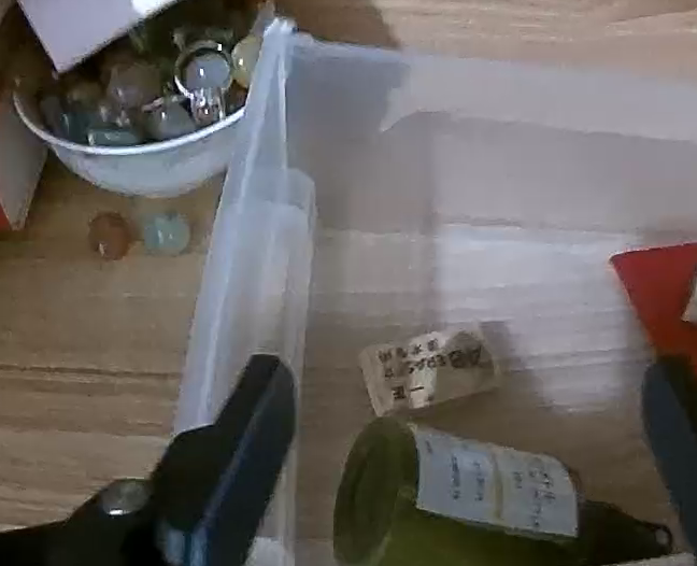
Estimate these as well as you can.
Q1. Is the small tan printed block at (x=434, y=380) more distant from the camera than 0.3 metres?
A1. no

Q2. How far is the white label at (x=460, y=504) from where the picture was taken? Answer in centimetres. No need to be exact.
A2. 14

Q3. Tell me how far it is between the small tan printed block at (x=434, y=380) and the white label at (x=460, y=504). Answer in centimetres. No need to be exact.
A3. 6

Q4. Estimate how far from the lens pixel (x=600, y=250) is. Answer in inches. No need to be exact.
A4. 10

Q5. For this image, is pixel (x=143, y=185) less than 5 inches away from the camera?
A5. no

